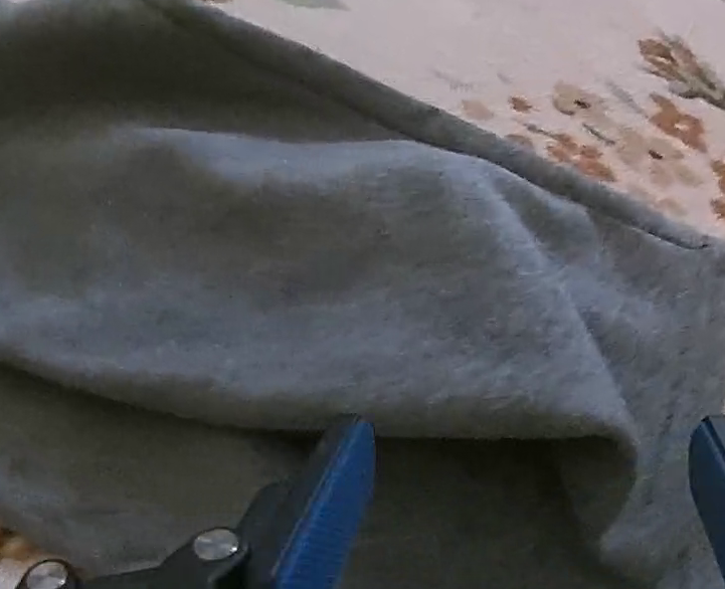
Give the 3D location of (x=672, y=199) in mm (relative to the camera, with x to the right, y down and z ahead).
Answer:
(123, -38, 223)

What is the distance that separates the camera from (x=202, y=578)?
0.08 metres

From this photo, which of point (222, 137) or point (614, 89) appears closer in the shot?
point (222, 137)

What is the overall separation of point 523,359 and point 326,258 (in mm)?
59

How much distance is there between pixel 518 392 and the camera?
13.6 centimetres

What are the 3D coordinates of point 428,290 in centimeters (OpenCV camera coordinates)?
(1.7, -0.1, 15.6)

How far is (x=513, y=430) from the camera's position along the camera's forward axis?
0.14m

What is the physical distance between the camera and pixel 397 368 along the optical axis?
5.71 inches

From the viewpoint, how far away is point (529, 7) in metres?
0.29

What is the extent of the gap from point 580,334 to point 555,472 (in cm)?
3.6

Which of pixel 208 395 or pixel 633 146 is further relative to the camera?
pixel 633 146

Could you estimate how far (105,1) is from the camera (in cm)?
19.2

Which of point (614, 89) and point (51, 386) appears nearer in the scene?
point (51, 386)

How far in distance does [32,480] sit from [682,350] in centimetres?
18.5

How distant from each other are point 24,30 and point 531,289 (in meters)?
0.20

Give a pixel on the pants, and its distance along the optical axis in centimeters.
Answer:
[215, 244], 17.3 centimeters

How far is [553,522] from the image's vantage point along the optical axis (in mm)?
141

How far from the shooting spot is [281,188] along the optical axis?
17.5cm
